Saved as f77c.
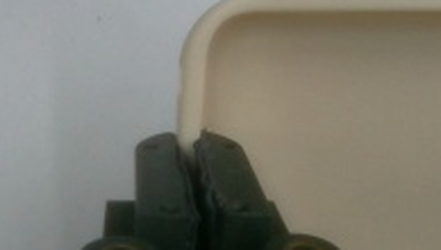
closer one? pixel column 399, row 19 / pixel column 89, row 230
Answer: pixel column 399, row 19
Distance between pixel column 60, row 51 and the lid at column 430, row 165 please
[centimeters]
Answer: 13.8
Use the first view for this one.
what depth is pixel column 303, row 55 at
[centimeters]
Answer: 9.5
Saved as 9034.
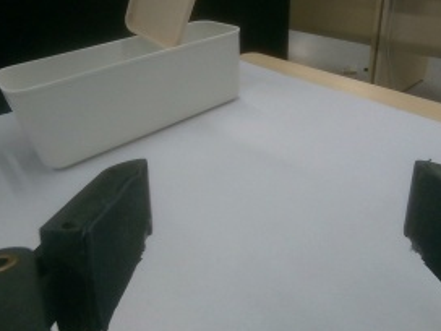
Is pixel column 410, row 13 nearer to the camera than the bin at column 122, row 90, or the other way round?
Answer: bin at column 122, row 90
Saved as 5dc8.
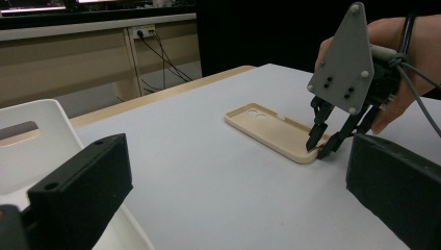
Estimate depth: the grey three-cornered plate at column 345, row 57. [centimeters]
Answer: 21.1
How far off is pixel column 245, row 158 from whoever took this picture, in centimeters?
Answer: 31.6
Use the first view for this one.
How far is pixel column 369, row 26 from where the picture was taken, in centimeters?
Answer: 9.5
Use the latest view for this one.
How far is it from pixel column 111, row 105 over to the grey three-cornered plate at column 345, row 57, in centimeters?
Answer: 205.6
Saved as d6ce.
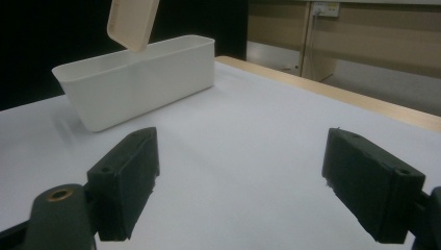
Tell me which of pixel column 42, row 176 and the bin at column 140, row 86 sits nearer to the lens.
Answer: pixel column 42, row 176
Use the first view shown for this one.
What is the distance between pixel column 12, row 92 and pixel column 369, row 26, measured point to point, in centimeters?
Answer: 13.1
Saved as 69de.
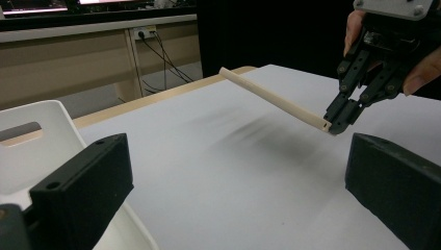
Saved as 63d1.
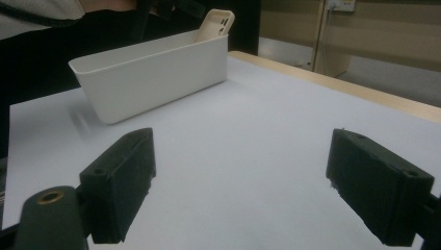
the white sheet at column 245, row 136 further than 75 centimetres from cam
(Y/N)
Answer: N
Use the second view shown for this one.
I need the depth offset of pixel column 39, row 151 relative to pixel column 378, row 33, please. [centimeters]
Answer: -121.6
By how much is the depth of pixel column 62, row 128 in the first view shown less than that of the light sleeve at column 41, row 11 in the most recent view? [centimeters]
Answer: 13.8
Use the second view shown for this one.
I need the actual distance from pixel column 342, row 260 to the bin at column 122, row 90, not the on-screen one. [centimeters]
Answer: 27.9
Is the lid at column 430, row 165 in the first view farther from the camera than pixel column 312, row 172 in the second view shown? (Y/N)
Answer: N
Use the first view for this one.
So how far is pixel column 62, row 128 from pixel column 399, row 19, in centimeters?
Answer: 12.2
